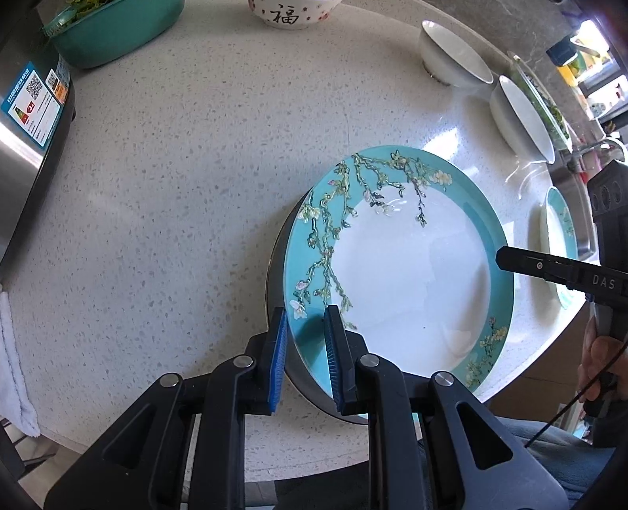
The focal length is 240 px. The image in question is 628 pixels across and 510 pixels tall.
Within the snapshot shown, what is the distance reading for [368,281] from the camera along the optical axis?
15.6 cm

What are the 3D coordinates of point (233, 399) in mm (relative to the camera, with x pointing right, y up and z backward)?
(-23, -42, -58)

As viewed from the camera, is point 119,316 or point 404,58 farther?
point 404,58

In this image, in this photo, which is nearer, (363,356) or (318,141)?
(363,356)

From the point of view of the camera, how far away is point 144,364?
14.4 cm

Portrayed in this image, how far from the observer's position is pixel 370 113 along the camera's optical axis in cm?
20.7

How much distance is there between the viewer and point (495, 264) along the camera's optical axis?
166mm

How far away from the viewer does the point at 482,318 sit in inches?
6.40

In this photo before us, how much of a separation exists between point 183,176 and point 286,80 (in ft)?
0.453

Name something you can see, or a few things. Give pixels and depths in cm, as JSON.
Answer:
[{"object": "speckled white stone worktop", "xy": [175, 195], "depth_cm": 16.4}, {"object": "painted blossom branch", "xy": [327, 247], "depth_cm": 14.3}]

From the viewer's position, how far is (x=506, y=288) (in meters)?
0.158

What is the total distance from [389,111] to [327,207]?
0.158 metres

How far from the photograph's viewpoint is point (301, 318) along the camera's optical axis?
0.122 metres

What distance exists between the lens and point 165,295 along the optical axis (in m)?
0.155

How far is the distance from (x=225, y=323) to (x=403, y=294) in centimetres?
13.0

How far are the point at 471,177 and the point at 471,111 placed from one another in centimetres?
13.7

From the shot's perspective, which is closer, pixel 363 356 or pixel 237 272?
pixel 363 356

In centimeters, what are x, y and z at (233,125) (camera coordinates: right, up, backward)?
(-7.1, 11.4, -18.1)
